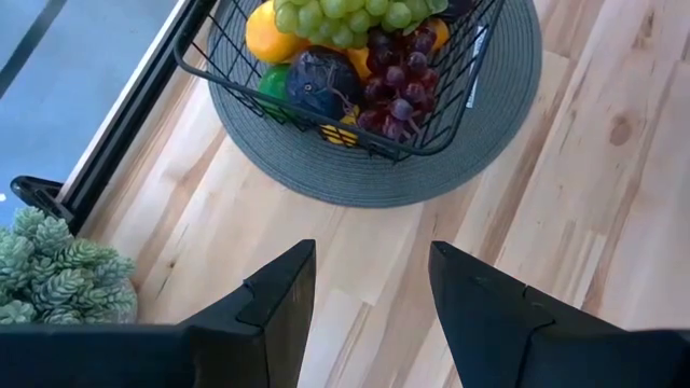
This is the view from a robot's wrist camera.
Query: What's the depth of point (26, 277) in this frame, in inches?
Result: About 9.1in.
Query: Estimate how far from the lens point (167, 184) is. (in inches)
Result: About 14.7in.
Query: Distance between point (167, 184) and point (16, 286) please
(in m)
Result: About 0.166m.
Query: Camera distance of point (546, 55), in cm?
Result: About 37.5cm.
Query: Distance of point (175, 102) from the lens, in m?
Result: About 0.391m.
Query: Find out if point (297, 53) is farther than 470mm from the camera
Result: No.
